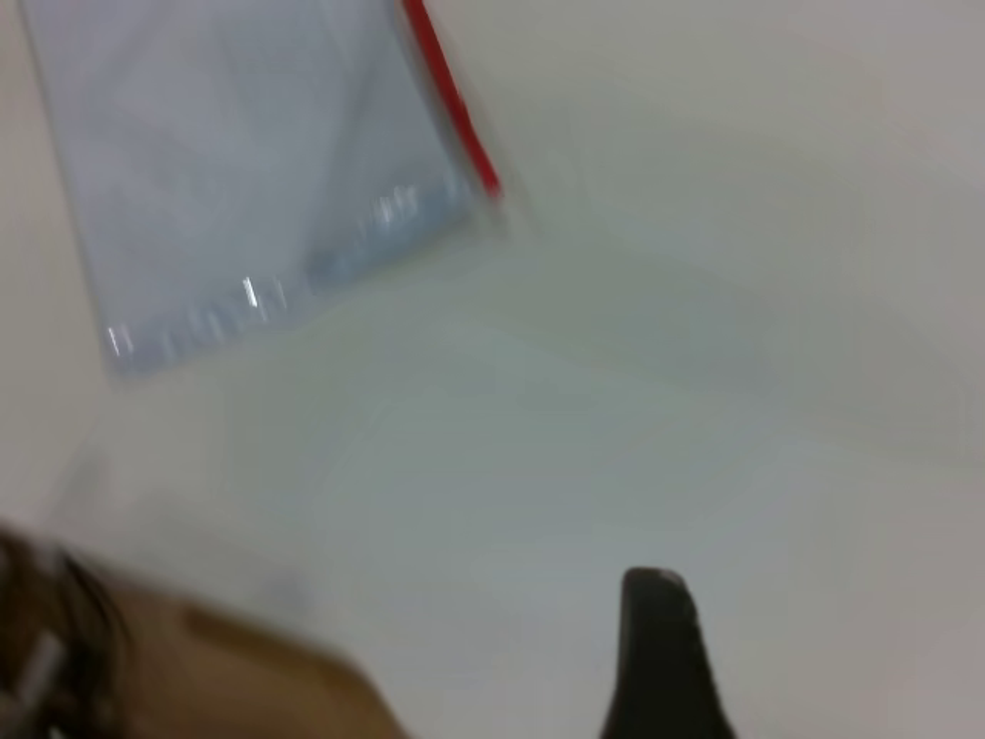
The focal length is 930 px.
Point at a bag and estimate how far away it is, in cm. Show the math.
Position in the image: (248, 168)
Edge pixels: (67, 189), (455, 94)
Apparent size = √((455 − 67)² + (189 − 94)²) = 399 px
True size ≈ 23.7 cm
Distance from the camera = focal length × true size / apparent size = 930 × 23.7 / 399 = 55.2 cm
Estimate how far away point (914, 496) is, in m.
0.445
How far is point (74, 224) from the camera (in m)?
0.553
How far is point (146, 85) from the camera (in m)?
0.578
